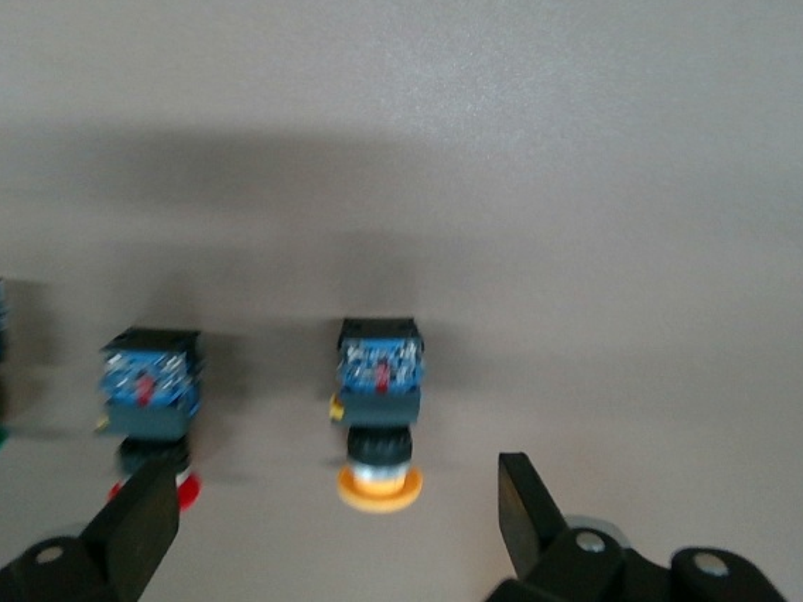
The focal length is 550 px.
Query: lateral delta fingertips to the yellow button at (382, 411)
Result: Should be 1.5 cm to the right.
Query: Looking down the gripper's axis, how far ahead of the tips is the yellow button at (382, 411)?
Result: Close to 6.8 cm.
